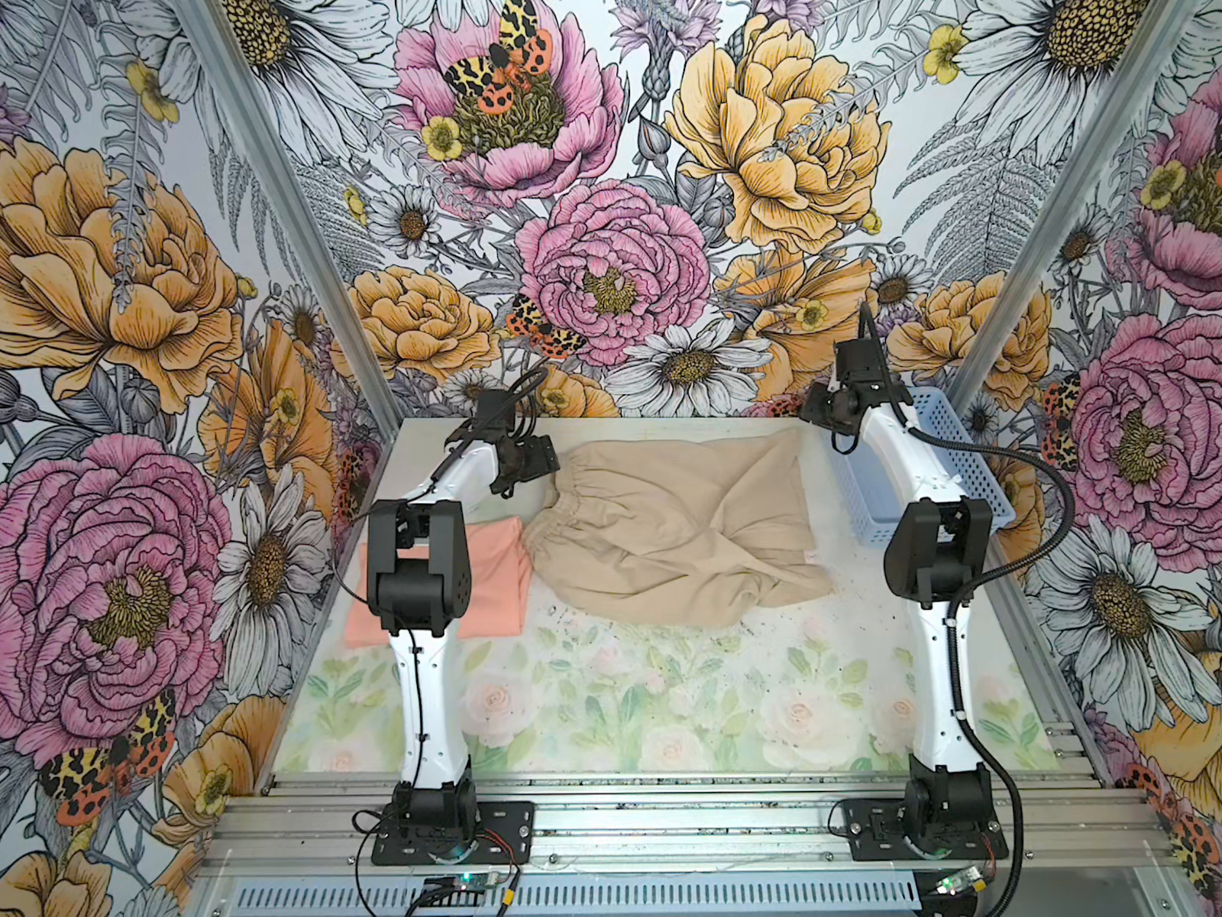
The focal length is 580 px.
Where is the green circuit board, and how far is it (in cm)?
(462, 889), 72.9 cm
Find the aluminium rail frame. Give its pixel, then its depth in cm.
(273, 823), 81.1 cm
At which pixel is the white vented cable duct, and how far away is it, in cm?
(579, 896), 71.8 cm
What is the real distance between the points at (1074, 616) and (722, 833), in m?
0.644
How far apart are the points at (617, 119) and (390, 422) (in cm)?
75.9
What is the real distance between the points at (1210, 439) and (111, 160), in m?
1.277
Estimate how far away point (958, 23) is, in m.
0.755
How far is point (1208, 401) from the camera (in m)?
0.697
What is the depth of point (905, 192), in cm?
91.3
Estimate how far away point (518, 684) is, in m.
0.883
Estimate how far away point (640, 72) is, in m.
0.794
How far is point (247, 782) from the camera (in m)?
0.822
